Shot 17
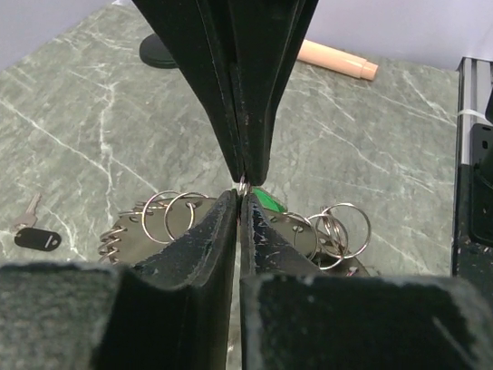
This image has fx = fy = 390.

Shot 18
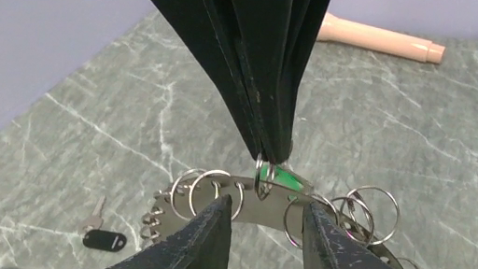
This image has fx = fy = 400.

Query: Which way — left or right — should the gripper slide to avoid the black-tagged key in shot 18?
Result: right
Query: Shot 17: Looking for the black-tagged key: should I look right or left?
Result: left
